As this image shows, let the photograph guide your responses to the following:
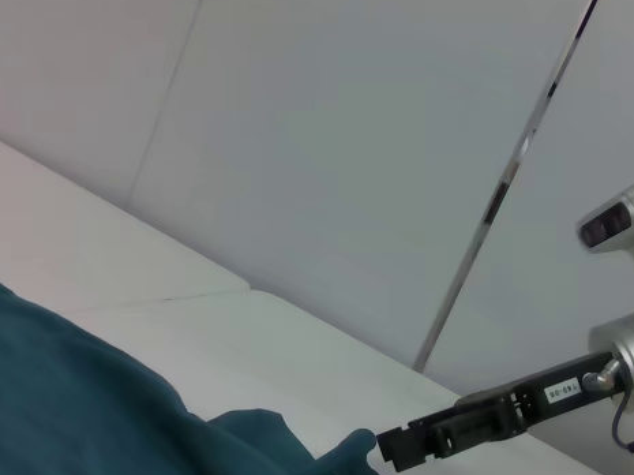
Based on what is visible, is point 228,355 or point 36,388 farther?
point 228,355

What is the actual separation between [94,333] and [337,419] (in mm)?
186

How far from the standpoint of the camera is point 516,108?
0.793m

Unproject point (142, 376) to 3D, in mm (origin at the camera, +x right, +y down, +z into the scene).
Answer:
(-102, 81, 486)

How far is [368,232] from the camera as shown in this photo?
845 mm

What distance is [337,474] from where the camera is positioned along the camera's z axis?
478mm

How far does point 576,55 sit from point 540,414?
410mm

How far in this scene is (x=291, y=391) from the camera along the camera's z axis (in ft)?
2.060

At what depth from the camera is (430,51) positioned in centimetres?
82.1

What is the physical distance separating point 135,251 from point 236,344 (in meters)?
0.187

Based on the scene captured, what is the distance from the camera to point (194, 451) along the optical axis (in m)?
0.449

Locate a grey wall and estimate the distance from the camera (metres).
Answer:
[352, 113], 0.851 metres

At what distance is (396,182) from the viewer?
835 millimetres

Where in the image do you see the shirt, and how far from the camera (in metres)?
[38,453], 0.401 metres

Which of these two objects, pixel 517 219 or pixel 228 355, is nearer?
pixel 228 355

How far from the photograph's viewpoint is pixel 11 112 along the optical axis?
1004 millimetres

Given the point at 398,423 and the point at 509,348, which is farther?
the point at 509,348

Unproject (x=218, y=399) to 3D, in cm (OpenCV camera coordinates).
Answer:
(-6.6, 11.0, 56.0)

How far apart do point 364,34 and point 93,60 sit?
323 mm
